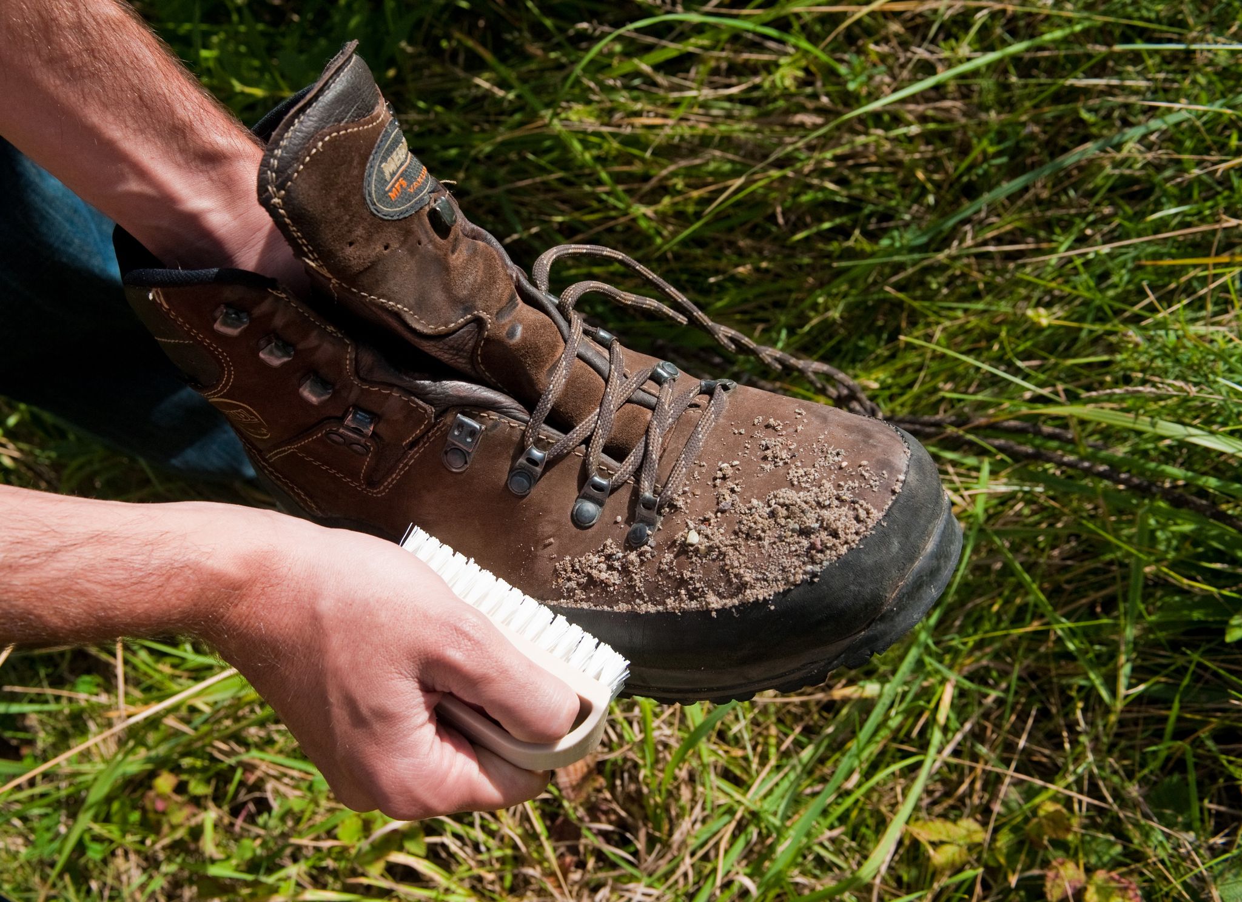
The distance between the camera and the boot tongue at pixel (411, 246) comes out to 16 inches.
A straight line from the boot tongue at pixel (411, 246) to the hiking boot at pixel (548, 425) would be 3 inches long.
The distance from the surface at (1017, 271) to the surface at (1182, 194) is 3 inches.
In the real scene, the surface at (201, 613) and the surface at (824, 726) are separated by 11 inches, point to point.
The distance between the lens and the hiking boot at pixel (548, 425) is 17 inches.
